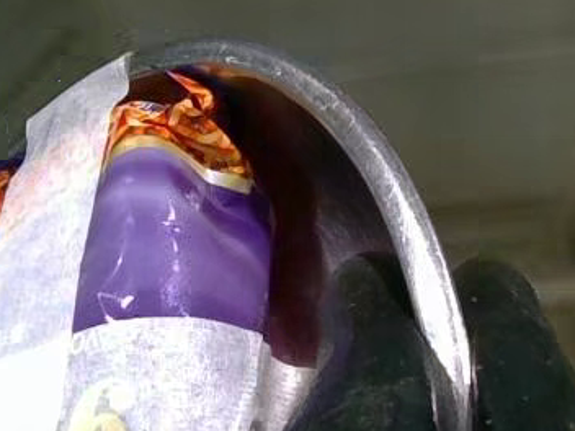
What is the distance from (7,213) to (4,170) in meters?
0.02

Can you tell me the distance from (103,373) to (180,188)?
0.109 ft

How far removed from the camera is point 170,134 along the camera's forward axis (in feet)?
0.40

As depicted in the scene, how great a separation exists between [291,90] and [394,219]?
0.130 feet

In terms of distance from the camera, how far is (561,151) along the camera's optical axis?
474mm

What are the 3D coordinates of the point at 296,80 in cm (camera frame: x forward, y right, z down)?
(11.4, 0.2, -2.3)

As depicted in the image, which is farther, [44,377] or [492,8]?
[492,8]

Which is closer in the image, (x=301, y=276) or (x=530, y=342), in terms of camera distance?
(x=530, y=342)

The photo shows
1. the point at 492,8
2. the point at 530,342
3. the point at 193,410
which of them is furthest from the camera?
the point at 492,8

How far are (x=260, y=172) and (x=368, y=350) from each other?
0.07m

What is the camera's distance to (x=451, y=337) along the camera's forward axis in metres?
0.07

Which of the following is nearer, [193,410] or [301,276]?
[193,410]

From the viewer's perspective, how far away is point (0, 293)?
4.79 inches

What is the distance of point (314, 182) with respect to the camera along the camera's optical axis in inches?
4.92

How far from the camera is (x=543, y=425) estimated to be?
0.06 meters

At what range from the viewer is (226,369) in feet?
0.34

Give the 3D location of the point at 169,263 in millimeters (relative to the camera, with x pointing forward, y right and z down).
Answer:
(108, -19, 8)

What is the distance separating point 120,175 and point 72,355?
0.03 m

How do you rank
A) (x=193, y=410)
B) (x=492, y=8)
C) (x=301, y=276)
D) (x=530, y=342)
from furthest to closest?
(x=492, y=8) > (x=301, y=276) > (x=193, y=410) > (x=530, y=342)

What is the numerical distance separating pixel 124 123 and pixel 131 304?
37 mm

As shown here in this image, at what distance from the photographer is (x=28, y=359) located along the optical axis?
110mm

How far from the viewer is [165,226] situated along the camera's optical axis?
0.364 ft

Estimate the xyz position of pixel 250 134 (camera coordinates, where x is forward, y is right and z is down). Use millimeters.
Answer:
(131, -7, -16)
